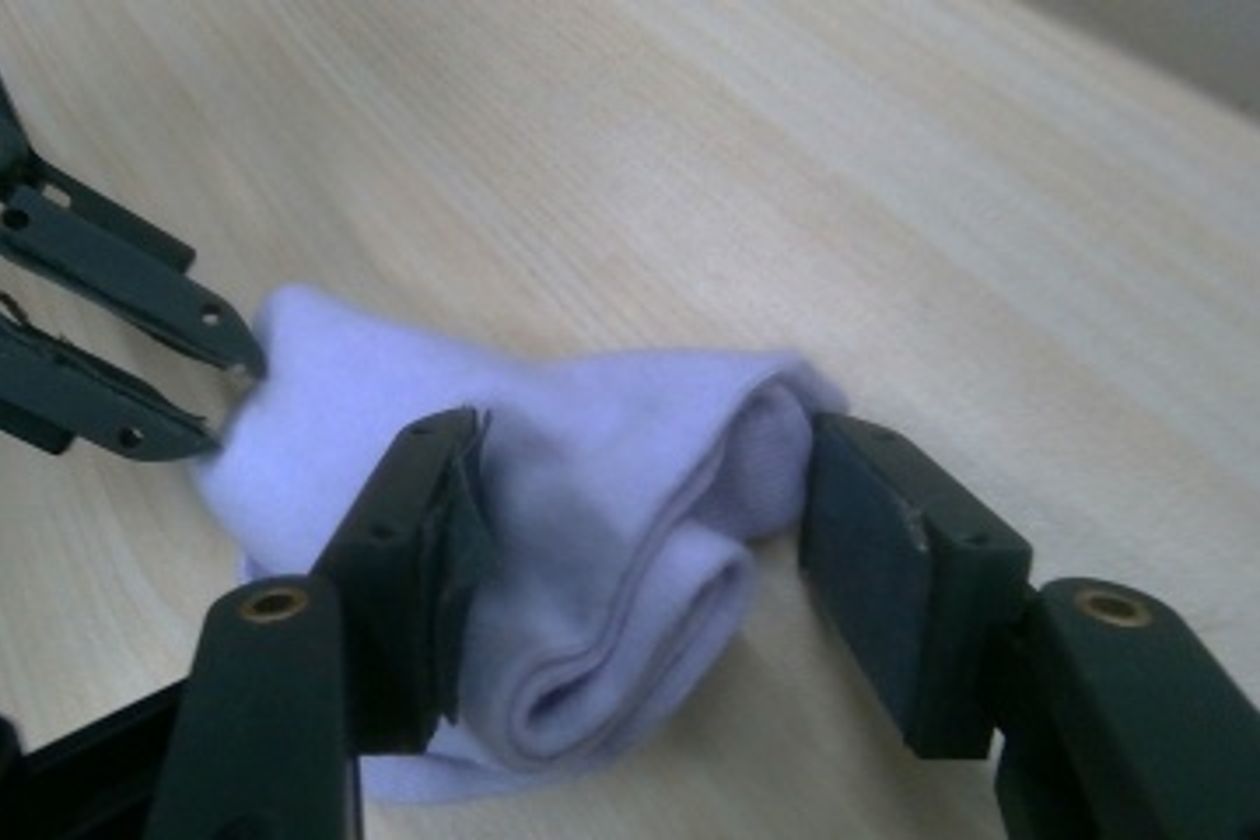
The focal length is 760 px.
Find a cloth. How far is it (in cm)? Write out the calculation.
Position in the image: (649, 446)
Edges: (467, 796), (528, 363)
Span in pixels = sqrt((528 - 467)^2 + (796 - 363)^2) = 437 px
Actual span: about 5.5 cm
Distance from the camera = focal length * actual span / span in pixels = 760 * 5.5 / 437 = 9.6 cm
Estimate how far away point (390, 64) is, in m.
0.167
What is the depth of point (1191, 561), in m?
0.098
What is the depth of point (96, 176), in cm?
18.4
